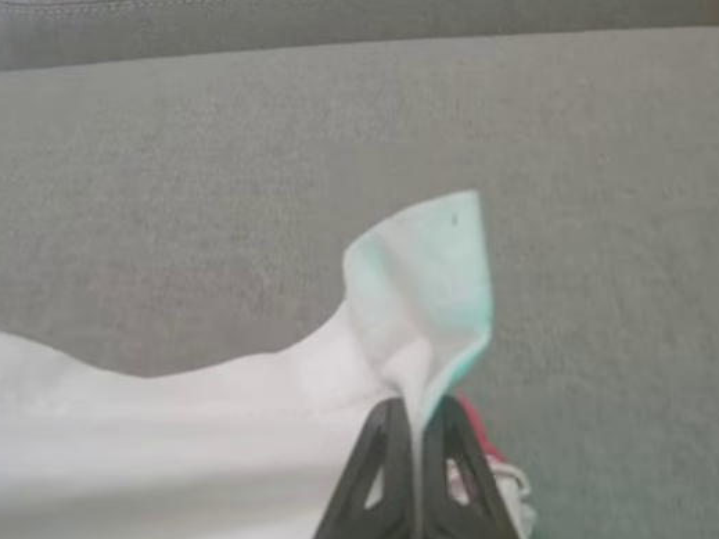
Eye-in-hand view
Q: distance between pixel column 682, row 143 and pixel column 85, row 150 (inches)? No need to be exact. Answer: about 9 inches
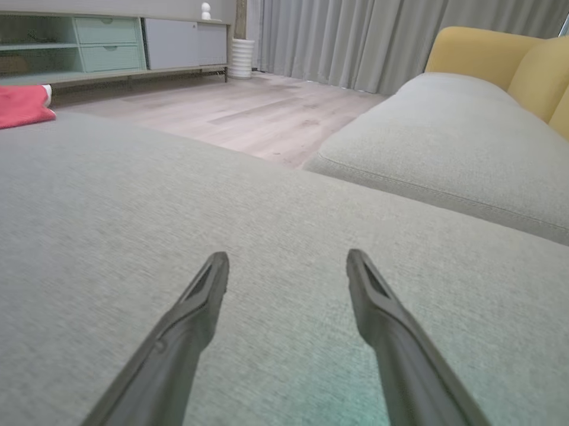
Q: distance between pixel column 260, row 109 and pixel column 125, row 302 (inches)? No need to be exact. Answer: about 83 inches
